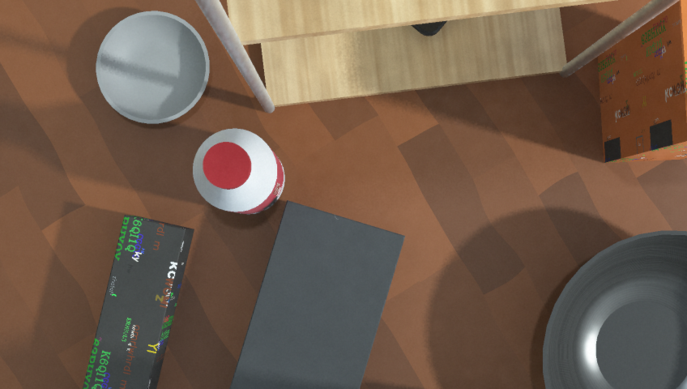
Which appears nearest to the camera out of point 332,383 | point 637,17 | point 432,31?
point 637,17

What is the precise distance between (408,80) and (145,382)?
307mm

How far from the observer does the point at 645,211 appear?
27.28 inches

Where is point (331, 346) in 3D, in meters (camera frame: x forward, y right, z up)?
(0.641, -0.009, -0.112)

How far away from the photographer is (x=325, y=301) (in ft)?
2.106

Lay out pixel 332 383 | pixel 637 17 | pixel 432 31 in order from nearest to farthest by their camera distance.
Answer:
1. pixel 637 17
2. pixel 332 383
3. pixel 432 31

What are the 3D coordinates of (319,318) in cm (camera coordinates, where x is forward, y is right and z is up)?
(64.1, -1.8, -9.2)

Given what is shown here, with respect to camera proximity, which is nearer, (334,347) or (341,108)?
(334,347)

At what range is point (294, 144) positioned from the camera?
69.5cm

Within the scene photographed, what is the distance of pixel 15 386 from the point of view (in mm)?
686

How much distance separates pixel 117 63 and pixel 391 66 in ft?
0.714

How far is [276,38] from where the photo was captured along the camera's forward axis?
460 millimetres

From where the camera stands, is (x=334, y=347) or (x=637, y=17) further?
(x=334, y=347)

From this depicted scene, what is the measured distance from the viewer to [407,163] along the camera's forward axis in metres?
0.694

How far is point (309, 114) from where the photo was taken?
0.696 metres

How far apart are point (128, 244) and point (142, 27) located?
0.569ft

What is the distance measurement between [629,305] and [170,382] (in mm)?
367

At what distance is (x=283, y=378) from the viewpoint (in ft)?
2.098

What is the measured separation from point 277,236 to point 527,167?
20.9cm

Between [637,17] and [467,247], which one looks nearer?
[637,17]

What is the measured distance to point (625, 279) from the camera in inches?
26.72

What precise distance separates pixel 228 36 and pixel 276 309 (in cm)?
27.1

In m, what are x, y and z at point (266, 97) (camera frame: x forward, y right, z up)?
(0.629, -0.055, 0.070)
